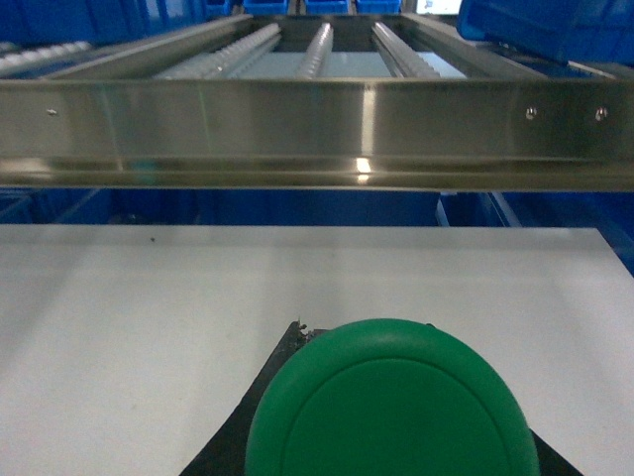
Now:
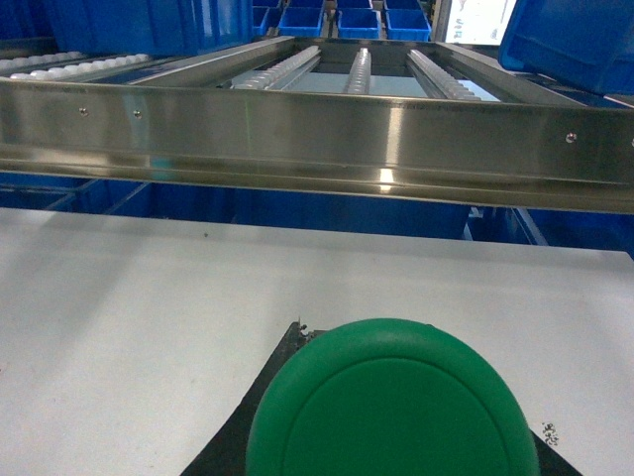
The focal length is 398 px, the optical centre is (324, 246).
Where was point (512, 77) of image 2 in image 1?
[475, 49]
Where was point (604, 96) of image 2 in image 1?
[568, 65]
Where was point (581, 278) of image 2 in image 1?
[554, 260]
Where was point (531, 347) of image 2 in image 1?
[505, 340]
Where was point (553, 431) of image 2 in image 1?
hidden
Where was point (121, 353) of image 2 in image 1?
[59, 384]
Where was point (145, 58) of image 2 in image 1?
[85, 46]
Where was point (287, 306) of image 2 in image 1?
[244, 315]
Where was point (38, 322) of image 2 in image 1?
out of view
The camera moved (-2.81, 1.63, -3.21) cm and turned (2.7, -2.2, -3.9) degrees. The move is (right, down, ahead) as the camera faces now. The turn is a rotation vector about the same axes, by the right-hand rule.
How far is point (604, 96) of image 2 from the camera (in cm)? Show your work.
Match in image 1: (568, 65)
Lens distortion: small
Without the rotation = (568, 65) rotated by (-2.7, 2.2, 3.9) degrees = (596, 100)
Shift in x = 596 - 604 = -8 px, too small to triangulate
Depth by eye ~ 41.7 cm
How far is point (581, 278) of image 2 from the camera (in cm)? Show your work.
Match in image 1: (554, 260)
Lens distortion: small
Without the rotation = (554, 260) rotated by (-2.7, 2.2, 3.9) degrees = (574, 296)
Shift in y = 296 - 278 = 18 px
Pixels from centre = 296 - 246 = 50 px
Depth = (focal length * move down - pixels from centre * move ahead) / shift = (398 * 1.63 - 50 * (-3.21)) / 18 = (648.74 - (-160.5)) / 18 = 809.24 / 18 = 45.0 cm
